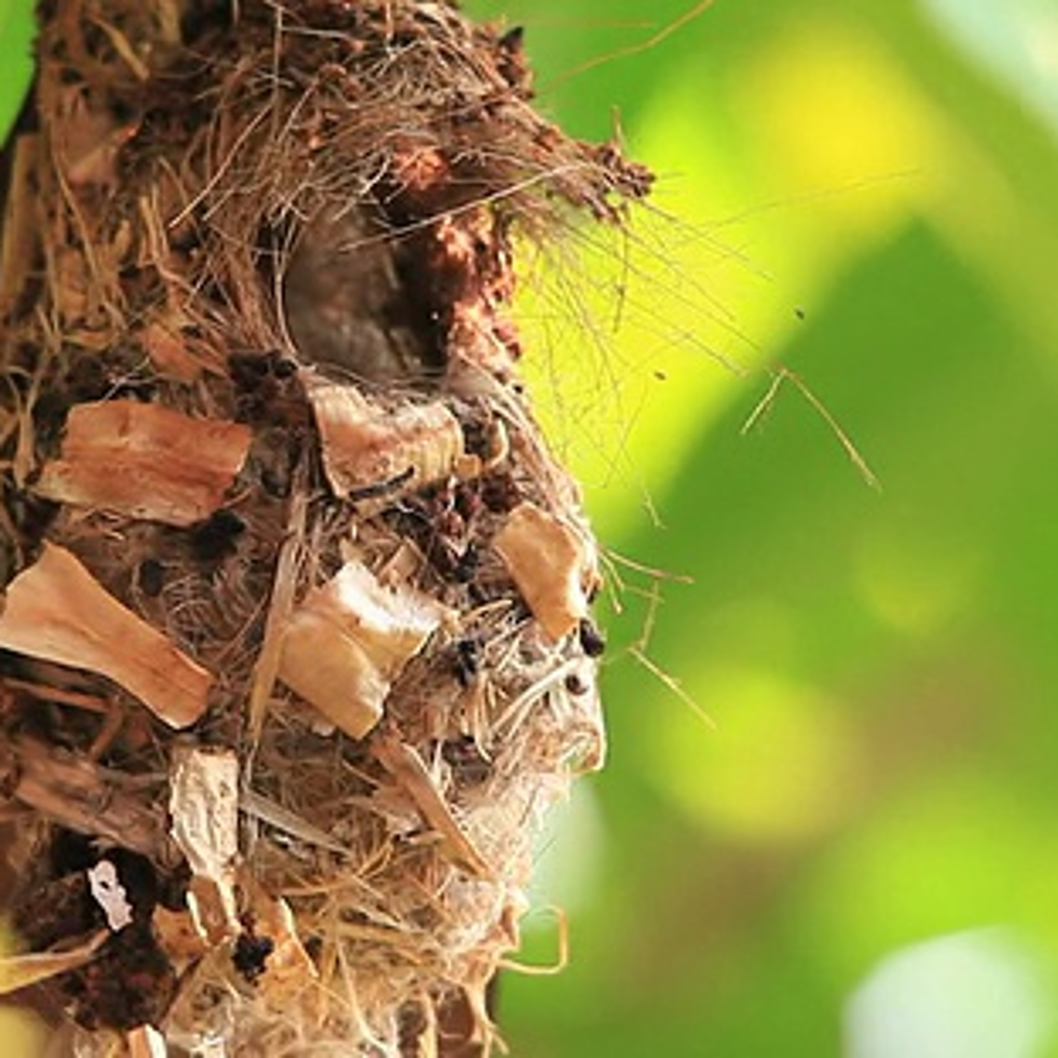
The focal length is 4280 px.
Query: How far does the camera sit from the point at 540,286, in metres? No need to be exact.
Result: Approx. 0.45m.
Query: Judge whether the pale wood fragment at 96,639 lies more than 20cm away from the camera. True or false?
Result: True.
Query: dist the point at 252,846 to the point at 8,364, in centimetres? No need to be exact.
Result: Approx. 6cm.
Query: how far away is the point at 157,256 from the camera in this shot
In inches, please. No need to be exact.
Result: Approx. 16in.
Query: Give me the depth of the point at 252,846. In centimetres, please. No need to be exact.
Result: Approx. 40cm.
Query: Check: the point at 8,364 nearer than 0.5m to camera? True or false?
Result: True.
